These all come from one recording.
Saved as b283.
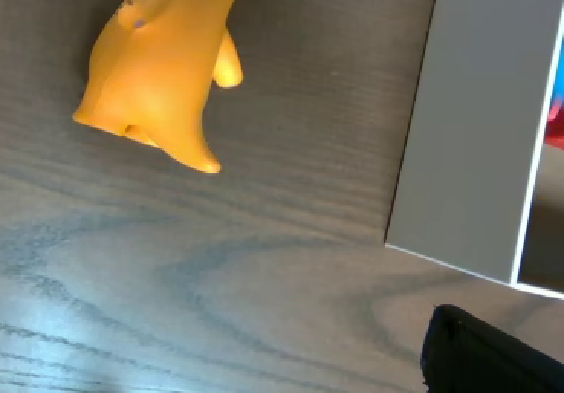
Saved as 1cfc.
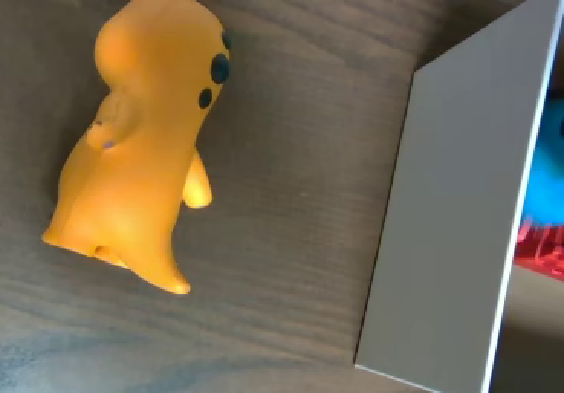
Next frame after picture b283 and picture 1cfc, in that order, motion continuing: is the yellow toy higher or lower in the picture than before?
Lower
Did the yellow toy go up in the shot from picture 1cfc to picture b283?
Yes
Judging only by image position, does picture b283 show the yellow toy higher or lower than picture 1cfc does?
Higher
